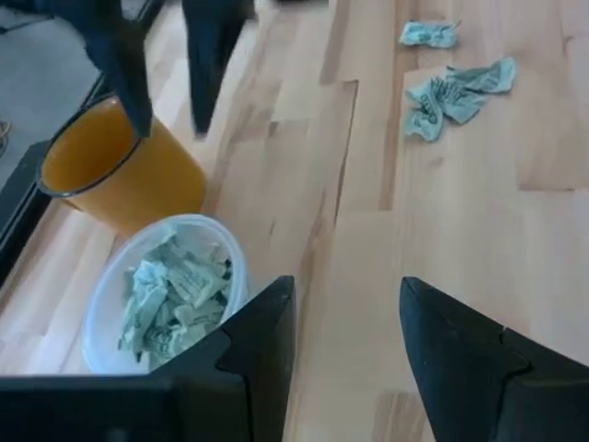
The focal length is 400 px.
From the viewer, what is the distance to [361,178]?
1.071ft

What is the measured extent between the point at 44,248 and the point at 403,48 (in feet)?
1.403

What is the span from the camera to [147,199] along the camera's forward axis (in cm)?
33.1

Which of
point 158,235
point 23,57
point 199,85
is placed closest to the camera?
point 199,85

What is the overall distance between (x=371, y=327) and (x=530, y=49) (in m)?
0.273

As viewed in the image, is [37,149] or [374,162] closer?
[374,162]

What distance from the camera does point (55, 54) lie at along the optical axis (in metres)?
3.014

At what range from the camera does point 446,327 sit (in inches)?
2.96

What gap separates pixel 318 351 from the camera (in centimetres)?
26.5

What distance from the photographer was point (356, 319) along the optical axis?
266mm

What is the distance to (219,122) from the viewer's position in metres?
0.436

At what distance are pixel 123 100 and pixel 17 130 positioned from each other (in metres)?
2.941

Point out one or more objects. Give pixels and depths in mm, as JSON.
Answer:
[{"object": "loose sachets", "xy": [457, 91], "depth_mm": 320}]

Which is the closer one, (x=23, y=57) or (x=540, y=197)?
(x=540, y=197)

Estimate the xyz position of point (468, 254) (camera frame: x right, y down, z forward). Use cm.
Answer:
(11.6, 2.3, 26.0)

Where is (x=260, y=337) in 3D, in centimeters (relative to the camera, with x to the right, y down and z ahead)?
(-0.6, 2.1, 7.1)

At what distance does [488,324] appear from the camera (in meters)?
0.074

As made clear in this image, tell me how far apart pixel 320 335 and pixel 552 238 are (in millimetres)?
163
